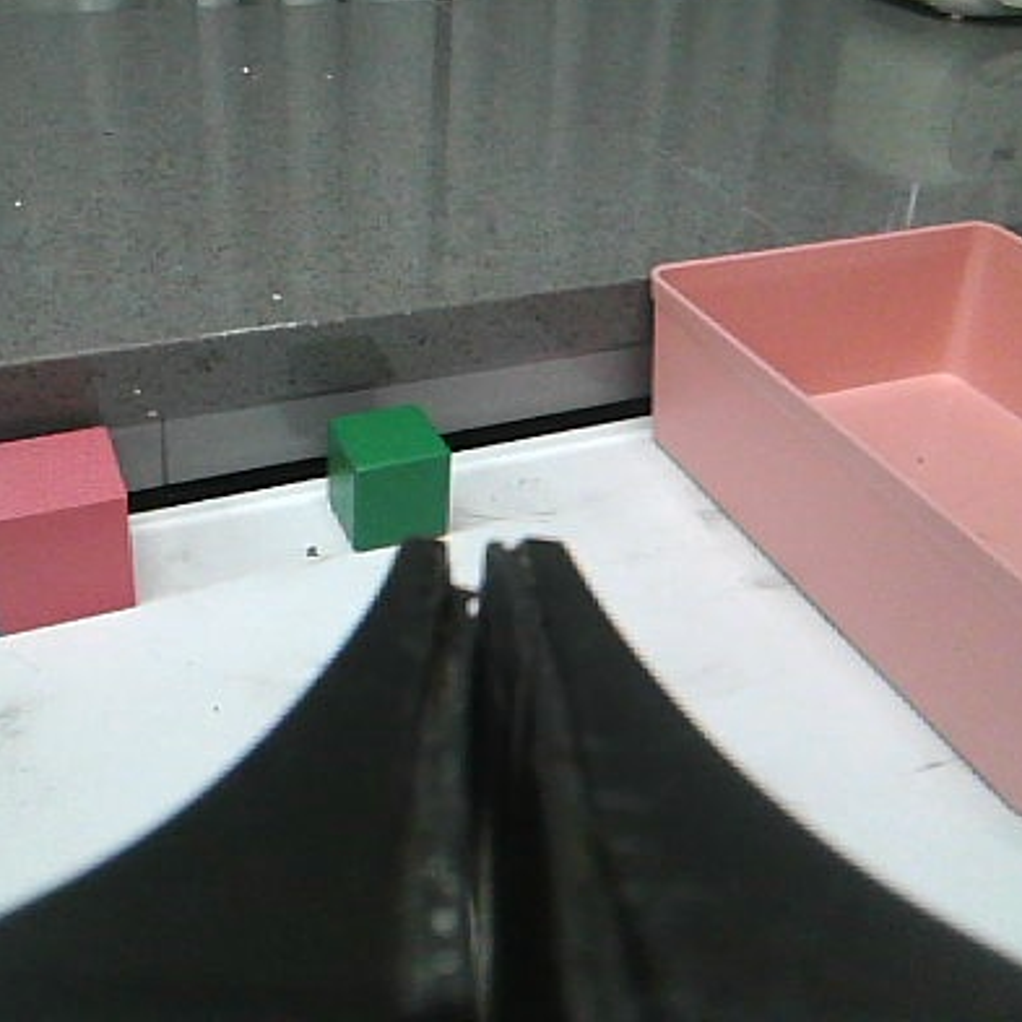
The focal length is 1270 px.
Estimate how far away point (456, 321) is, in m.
0.65
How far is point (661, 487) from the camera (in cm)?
67.6
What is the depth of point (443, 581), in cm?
11.0
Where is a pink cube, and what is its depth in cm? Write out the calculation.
Location: (53, 513)
Edge pixels: (40, 437), (70, 619)
Apparent size = √((70 − 40)² + (619 − 437)²) = 184 px
Physical size ≈ 8.1 cm
Distance from the camera = focal length × physical size ÷ apparent size = 1270 × 8.1 ÷ 184 = 55.9 cm
